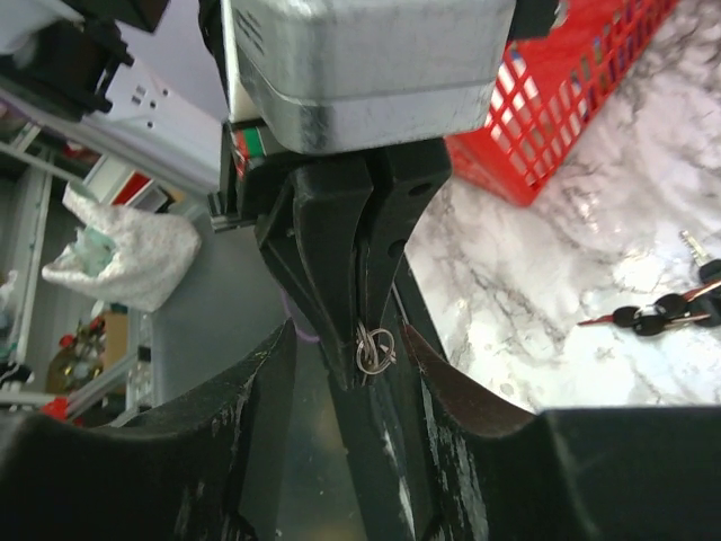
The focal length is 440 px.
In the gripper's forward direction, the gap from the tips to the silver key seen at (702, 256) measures 17 cm.
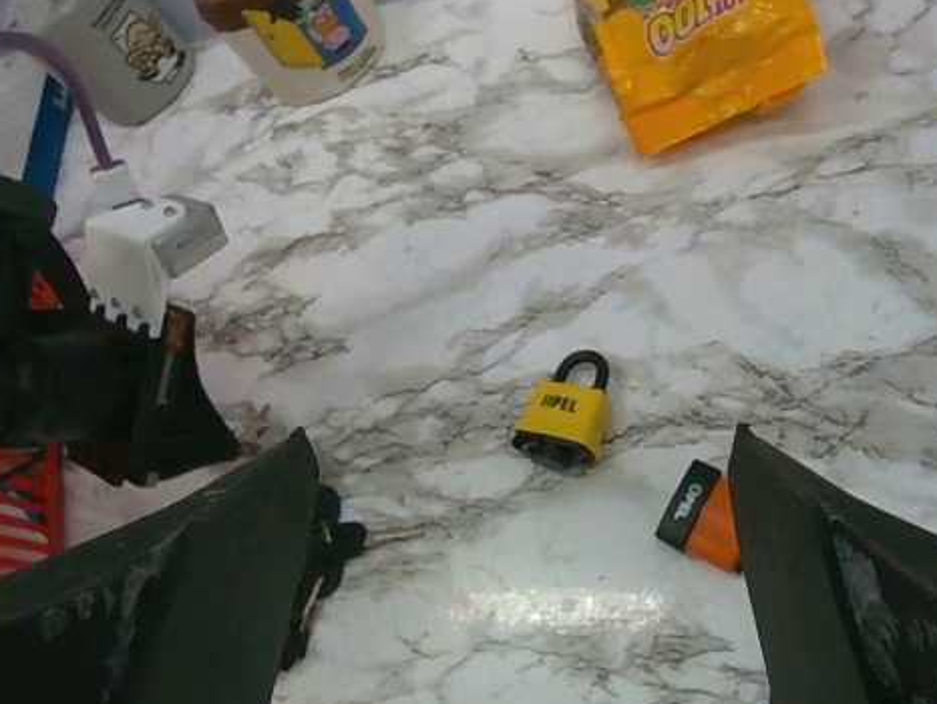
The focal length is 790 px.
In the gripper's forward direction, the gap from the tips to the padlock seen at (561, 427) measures 16 cm.
